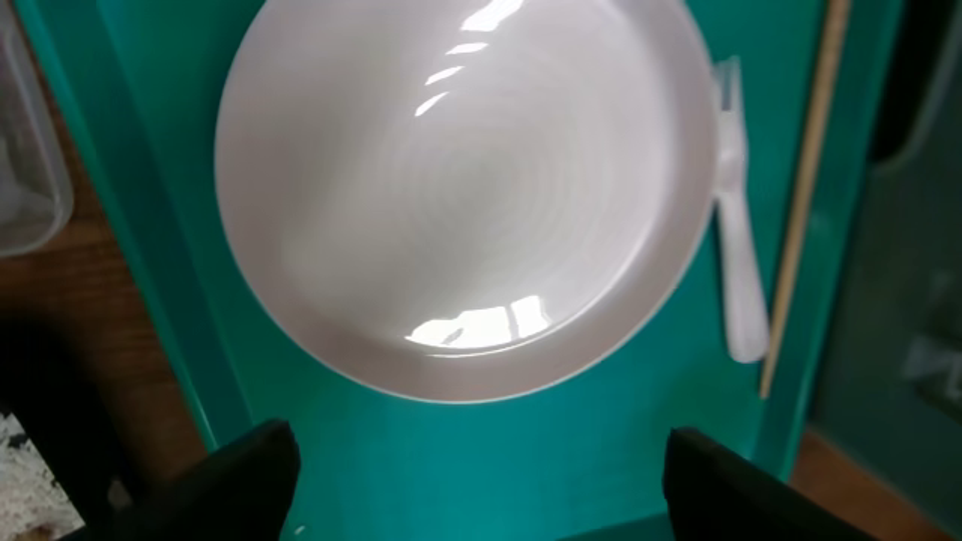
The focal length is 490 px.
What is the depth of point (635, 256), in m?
0.217
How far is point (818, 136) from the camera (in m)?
0.215
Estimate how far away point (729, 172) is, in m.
0.209
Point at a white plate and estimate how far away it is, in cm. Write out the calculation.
Position in the image: (466, 142)
Edges: (218, 201), (710, 201)
Size in the image = 710 - 218 = 492 px
Actual size ≈ 18.6 cm
Distance = focal length * actual size / size in the image = 490 * 18.6 / 492 = 18.5 cm
